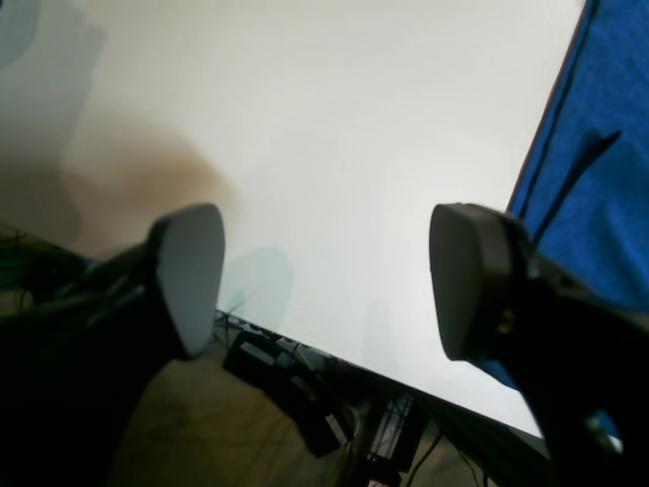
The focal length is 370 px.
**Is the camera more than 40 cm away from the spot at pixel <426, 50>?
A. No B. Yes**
A. No

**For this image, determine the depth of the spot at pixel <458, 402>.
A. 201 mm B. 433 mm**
A. 201 mm

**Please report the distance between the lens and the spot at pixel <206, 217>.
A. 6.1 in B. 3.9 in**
B. 3.9 in

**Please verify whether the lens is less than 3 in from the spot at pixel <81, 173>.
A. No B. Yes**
A. No

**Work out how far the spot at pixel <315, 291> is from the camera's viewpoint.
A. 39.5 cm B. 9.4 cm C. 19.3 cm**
C. 19.3 cm

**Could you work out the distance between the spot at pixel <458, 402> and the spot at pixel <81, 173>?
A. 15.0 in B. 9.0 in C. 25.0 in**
B. 9.0 in

